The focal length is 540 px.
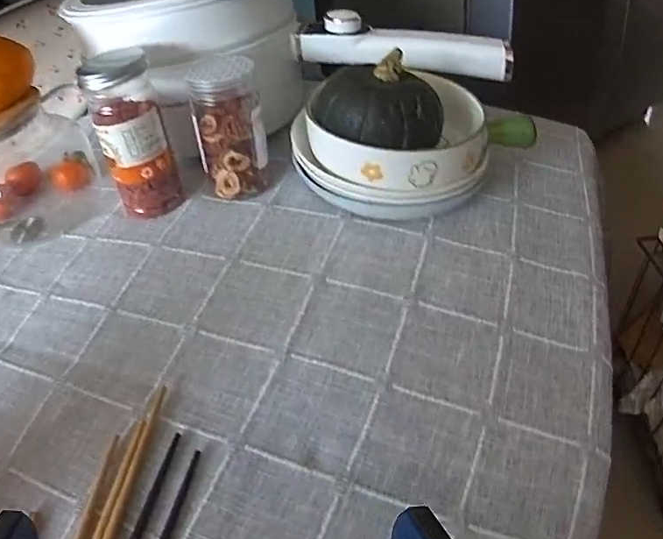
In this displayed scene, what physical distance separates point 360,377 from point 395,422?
0.128 ft

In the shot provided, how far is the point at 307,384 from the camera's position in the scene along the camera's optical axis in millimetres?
336

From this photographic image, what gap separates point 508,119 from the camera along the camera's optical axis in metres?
0.438

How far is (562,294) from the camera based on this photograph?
0.387 meters

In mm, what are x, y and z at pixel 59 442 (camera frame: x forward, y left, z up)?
(303, 174, -109)

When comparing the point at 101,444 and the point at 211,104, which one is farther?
the point at 211,104

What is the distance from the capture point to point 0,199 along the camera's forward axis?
467 millimetres

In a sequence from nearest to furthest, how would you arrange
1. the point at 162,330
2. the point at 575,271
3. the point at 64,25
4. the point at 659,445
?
the point at 162,330
the point at 575,271
the point at 659,445
the point at 64,25

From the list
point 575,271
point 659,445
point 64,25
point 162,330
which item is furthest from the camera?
point 64,25

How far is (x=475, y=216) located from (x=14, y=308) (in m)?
0.395

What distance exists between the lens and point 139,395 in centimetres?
33.1

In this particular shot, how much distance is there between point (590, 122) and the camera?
0.908 meters

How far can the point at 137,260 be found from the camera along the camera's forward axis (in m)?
0.422

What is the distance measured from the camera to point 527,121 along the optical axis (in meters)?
0.435

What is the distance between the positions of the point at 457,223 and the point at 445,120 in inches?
3.36

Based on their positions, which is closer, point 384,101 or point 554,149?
point 384,101

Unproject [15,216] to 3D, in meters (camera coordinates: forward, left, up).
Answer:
(0.482, 0.315, 0.066)

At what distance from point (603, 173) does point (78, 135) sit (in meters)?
0.917

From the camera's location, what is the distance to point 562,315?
373mm

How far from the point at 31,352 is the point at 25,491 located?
0.117 metres

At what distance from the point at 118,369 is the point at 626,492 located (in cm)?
56.1

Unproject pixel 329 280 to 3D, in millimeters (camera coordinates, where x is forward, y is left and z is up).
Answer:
(400, 1, -8)

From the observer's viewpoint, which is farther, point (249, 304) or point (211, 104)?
point (211, 104)
